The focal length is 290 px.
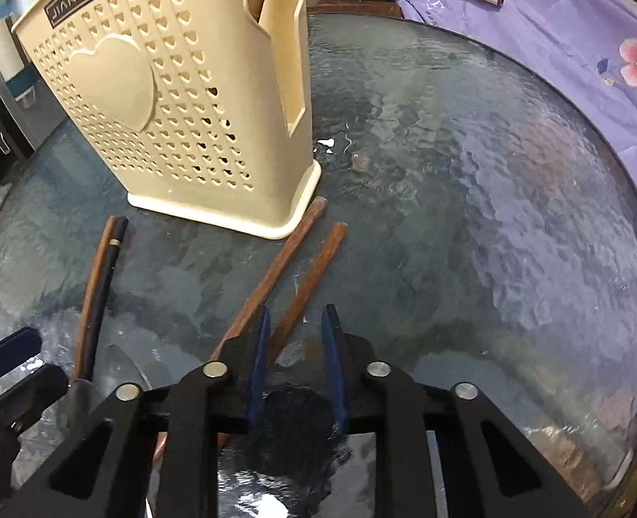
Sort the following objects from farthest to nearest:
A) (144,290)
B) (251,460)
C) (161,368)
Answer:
(144,290), (161,368), (251,460)

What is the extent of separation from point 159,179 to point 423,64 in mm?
305

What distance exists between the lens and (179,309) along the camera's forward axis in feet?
0.468

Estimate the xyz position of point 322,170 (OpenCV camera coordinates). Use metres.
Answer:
(0.003, -0.057, 0.185)

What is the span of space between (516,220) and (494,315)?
0.227ft

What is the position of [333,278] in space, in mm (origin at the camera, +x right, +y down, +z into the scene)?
(7, 10, 148)

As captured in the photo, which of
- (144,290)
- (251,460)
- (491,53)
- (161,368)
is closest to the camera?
(251,460)

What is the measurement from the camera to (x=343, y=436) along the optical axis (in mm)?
110

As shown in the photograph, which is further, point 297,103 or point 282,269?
point 282,269

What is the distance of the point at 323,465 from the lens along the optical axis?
4.10 inches

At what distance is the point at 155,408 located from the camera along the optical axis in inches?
2.46

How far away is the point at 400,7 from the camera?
1.426 ft

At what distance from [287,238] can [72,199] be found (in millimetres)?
218

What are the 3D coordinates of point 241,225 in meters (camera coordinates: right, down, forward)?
(-0.043, -0.018, 0.158)

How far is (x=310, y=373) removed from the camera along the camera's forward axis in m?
0.125

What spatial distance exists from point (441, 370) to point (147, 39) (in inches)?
6.94

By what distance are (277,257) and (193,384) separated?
9.0 cm

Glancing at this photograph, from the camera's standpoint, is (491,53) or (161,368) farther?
(491,53)

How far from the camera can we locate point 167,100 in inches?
3.46

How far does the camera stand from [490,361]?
0.394ft

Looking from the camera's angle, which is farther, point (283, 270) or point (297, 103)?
point (283, 270)

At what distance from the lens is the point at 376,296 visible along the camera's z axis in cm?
14.2

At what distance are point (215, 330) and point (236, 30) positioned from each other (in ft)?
0.422
